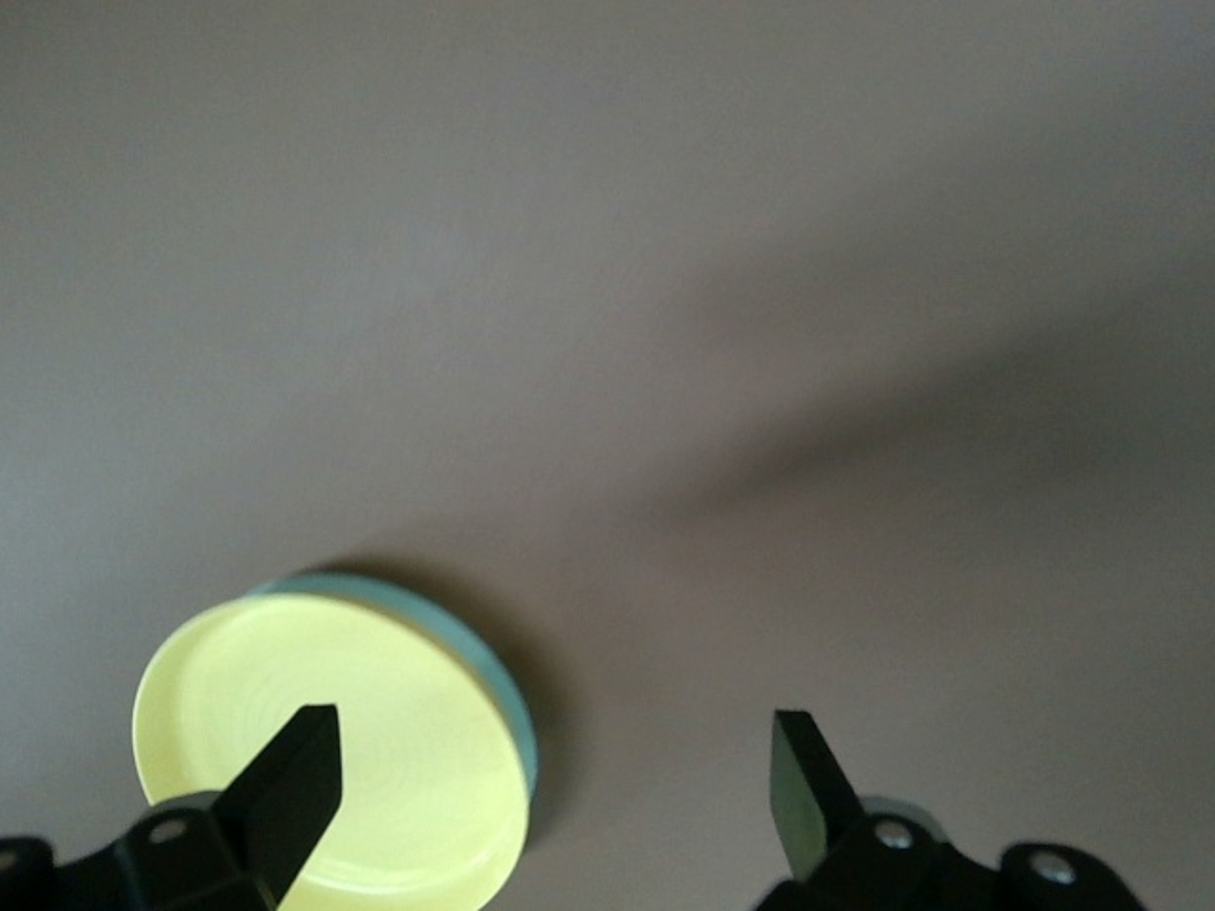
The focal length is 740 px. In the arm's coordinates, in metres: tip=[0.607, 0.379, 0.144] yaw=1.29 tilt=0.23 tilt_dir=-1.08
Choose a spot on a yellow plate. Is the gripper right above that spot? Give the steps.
Yellow plate: pixel (428, 830)
Where the gripper would land: (642, 503)
Gap right in the image ≈ -0.103 m
Gap up in the image ≈ -0.167 m
Image right, in the arm's axes = (cos(yaw), sin(yaw)) = (cos(1.29), sin(1.29)) = (0.277, 0.961)
Image up, in the arm's axes = (-sin(yaw), cos(yaw)) = (-0.961, 0.277)
Move = gap right · image right + gap up · image up = -0.103 · (0.277, 0.961) + (-0.167) · (-0.961, 0.277) = (0.132, -0.145) m
Goal = tip + move = (0.607, 0.379) + (0.132, -0.145) = (0.739, 0.234) m
Length of the move = √(0.132² + (-0.145)²) = 0.196 m
Lined up (within 0.02 m)? 0.196 ≥ 0.02, so no
